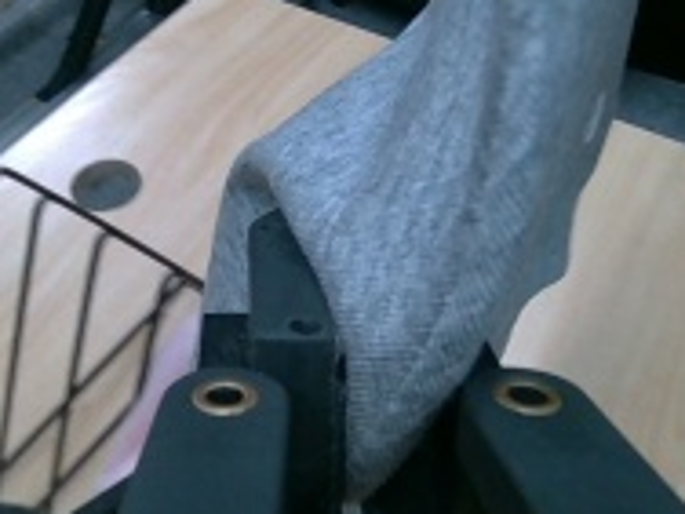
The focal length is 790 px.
Q: Can you tell if the spot at (9, 216) is closer to the camera than the spot at (278, 34)? Write 1 for yes and 0 for no.
A: 1
Q: For the spot at (500, 508) and the spot at (337, 293), which is farther from the camera?
A: spot at (337, 293)
Q: Depth reading at the spot at (267, 351), in centimetres?
A: 8.2
Q: Distance from the spot at (500, 508) to the spot at (413, 205), in centimetres?
A: 3.5
Q: how far away is the spot at (278, 34) from the spot at (337, 293)
[centimetres]
A: 58.9
